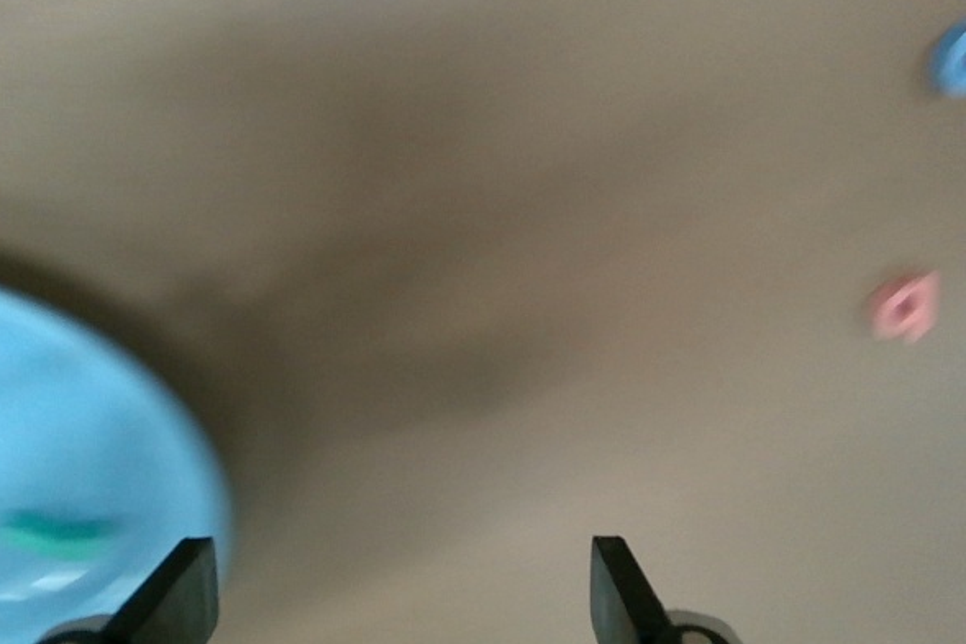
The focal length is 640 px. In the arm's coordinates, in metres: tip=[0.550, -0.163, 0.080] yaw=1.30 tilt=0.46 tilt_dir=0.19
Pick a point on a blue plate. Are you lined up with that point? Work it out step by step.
Blue plate: at (68, 471)
Spot straight below the gripper: (368, 371)
Error right in the image ≈ -0.108 m
Error up in the image ≈ -0.019 m
Image right, in the arm's axes = (cos(yaw), sin(yaw)) = (cos(1.30), sin(1.30)) = (0.267, 0.964)
Image up, in the arm's axes = (-sin(yaw), cos(yaw)) = (-0.964, 0.267)
Move = error right · image right + error up · image up = -0.108 · (0.267, 0.964) + (-0.019) · (-0.964, 0.267) = (-0.011, -0.109) m
Target = tip + move = (0.550, -0.163) + (-0.011, -0.109) = (0.539, -0.272) m
Distance to move = √((-0.011)² + (-0.109)²) = 0.110 m
Lined up (within 0.02 m)? 0.110 ≥ 0.02, so no
